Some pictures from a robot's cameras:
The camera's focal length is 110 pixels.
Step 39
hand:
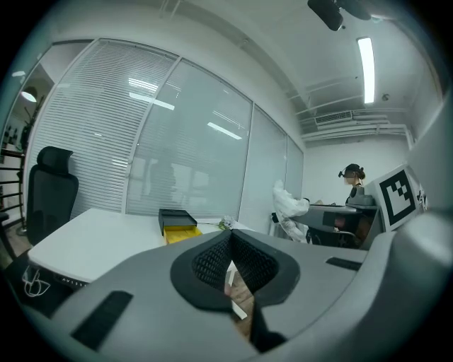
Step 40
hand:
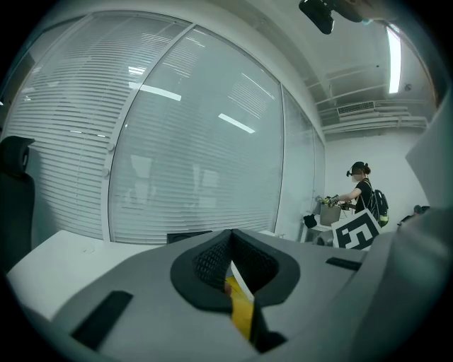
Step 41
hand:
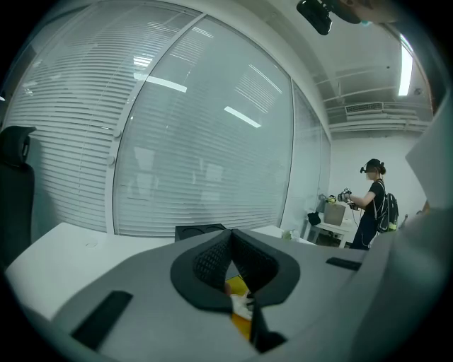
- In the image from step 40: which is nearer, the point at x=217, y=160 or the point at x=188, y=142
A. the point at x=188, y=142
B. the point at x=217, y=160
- A.
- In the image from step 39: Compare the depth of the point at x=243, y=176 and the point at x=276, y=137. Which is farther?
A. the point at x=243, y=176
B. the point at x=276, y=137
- B.
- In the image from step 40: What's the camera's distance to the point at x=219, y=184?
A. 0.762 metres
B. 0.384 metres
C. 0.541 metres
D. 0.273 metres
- C.
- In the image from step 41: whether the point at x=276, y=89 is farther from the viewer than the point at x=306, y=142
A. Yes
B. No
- B.
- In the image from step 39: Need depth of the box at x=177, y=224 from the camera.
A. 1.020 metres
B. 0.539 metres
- B.
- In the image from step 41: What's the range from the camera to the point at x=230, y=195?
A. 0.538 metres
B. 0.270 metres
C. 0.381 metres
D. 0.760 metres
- A.
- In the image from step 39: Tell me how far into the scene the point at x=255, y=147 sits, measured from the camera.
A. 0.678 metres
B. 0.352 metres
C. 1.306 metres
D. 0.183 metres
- C.
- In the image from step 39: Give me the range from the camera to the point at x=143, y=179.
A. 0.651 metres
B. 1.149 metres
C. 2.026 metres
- A.
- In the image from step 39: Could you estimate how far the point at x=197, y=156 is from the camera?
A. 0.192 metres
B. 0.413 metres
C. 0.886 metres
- C.
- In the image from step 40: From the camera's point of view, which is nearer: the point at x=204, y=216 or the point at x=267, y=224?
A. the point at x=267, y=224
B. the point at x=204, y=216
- B.
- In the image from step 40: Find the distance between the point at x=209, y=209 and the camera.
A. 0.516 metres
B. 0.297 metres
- A.
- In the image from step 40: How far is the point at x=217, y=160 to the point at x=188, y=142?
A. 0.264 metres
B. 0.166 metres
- B.
